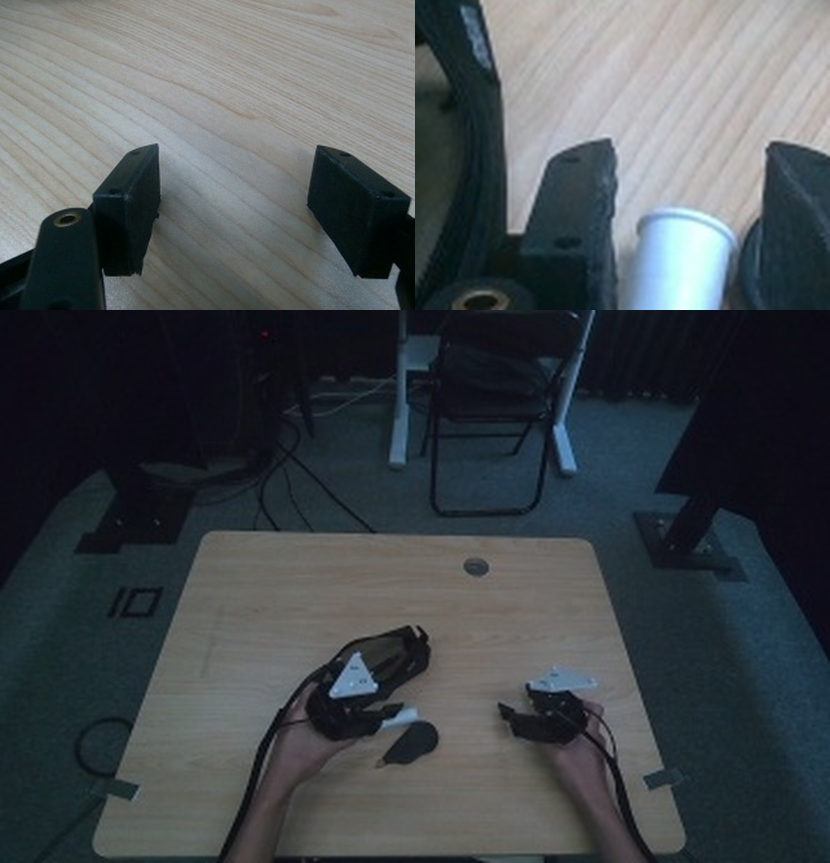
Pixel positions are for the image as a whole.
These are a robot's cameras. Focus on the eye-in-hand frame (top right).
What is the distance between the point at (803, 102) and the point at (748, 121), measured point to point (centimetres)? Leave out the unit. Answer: 2.1
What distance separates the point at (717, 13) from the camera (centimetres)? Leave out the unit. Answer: 24.9
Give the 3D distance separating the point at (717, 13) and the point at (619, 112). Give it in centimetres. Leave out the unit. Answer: 6.0
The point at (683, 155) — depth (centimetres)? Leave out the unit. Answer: 21.0
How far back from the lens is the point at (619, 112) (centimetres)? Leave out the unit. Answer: 22.0
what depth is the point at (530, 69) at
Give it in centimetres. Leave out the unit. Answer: 23.2
